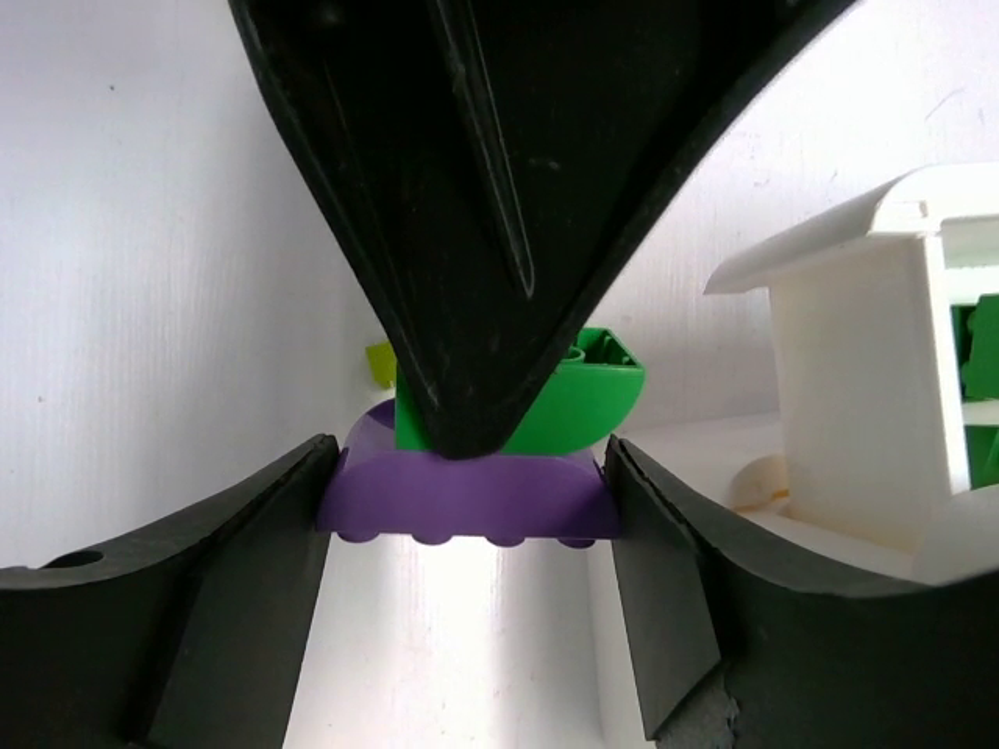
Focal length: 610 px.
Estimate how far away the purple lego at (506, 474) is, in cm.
12.4
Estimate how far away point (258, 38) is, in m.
0.071
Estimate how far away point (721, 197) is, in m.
0.386
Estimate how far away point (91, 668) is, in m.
0.059
